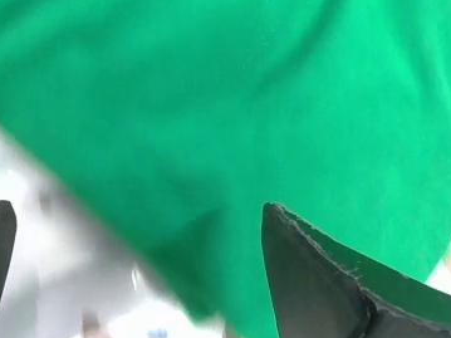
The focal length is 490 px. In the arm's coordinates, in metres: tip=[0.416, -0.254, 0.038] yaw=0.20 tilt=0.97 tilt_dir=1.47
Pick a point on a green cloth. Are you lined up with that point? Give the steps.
Green cloth: at (246, 32)
Where the gripper would land if it went straight down: (116, 208)
Gap right in the picture ≈ 0.045 m
Gap up in the picture ≈ 0.063 m
Picture right, in the arm's axes = (cos(yaw), sin(yaw)) = (cos(0.20), sin(0.20)) = (0.980, 0.199)
Picture up, in the arm's axes = (-sin(yaw), cos(yaw)) = (-0.199, 0.980)
Move = gap right * picture right + gap up * picture up = 0.045 * (0.980, 0.199) + 0.063 * (-0.199, 0.980) = (0.032, 0.071) m
Goal = tip + move = (0.416, -0.254) + (0.032, 0.071) = (0.448, -0.183) m
Length of the move = sqrt(0.032^2 + 0.071^2) = 0.078 m
Lined up (within 0.02 m)? 0.078 >= 0.02, so no
